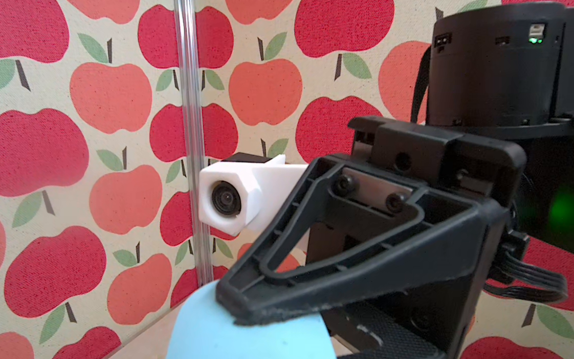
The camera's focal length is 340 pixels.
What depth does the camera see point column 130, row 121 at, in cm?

71.9 cm.

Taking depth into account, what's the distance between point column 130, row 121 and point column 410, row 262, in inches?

29.0 in.

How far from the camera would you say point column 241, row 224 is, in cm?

15.7 cm.

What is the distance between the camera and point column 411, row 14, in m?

0.623 m.

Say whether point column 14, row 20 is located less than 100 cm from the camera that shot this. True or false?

True.

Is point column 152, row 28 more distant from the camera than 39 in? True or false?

False.

